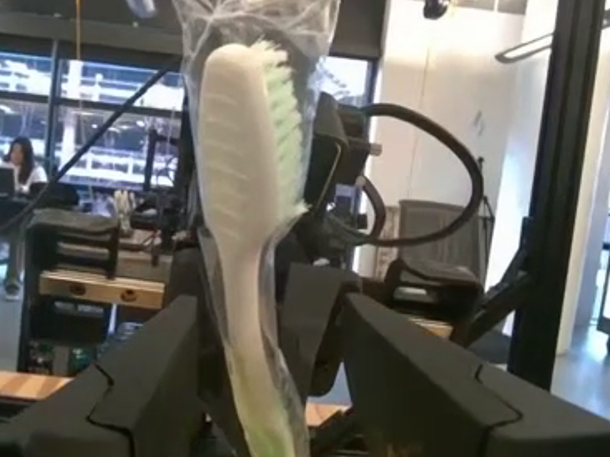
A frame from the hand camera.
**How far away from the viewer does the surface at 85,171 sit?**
13.8 ft.

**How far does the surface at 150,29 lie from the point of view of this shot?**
13.8 ft.

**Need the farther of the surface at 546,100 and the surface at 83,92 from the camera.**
The surface at 83,92.

